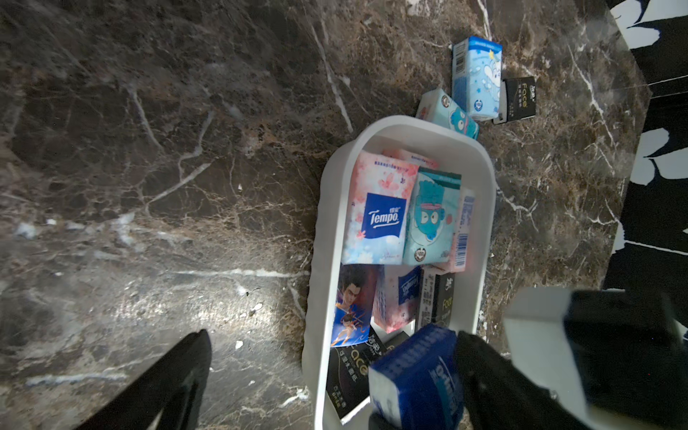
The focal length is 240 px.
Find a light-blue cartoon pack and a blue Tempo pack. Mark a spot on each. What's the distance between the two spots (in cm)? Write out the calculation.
Light-blue cartoon pack: pixel (476, 63), depth ≈ 24.9 cm
Blue Tempo pack: pixel (412, 396), depth ≈ 11.4 cm
Gap across the image ≈ 24.9 cm
Depth gap = 24.9 − 11.4 = 13.5 cm
Straight-line distance = √(gap across the image² + depth gap²) = √(24.9² + 13.5²) = 28.3 cm
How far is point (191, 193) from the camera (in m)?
0.17
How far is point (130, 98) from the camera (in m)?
0.15
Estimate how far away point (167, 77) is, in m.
0.16
